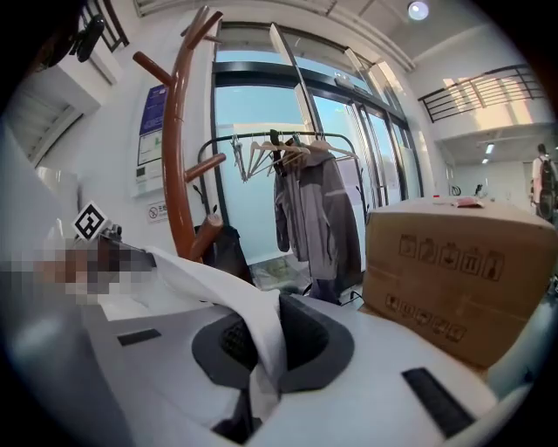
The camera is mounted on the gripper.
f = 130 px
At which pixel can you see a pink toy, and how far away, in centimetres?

pink toy not found

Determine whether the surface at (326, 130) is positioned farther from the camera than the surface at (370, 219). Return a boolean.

true

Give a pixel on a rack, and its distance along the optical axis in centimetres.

(173, 147), 13.8 centimeters

